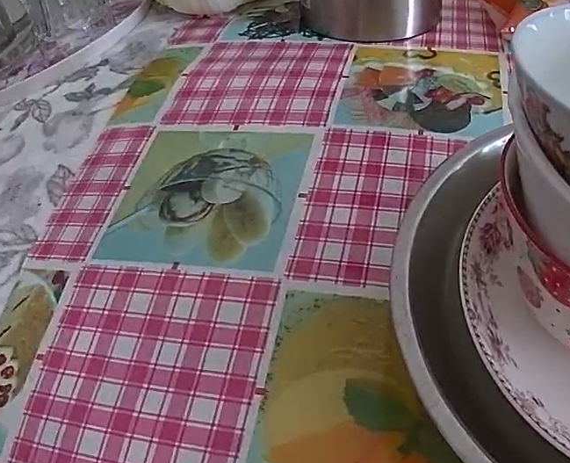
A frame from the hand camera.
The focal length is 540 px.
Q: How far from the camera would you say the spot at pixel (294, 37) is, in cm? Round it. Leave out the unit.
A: 45
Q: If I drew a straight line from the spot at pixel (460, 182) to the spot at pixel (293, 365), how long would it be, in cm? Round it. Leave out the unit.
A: 12
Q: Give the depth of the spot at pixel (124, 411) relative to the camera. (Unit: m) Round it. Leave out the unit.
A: 0.24
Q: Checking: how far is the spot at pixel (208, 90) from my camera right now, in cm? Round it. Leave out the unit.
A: 40
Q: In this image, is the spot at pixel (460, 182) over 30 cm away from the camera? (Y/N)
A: N
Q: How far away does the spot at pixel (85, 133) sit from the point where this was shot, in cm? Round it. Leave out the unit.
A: 40
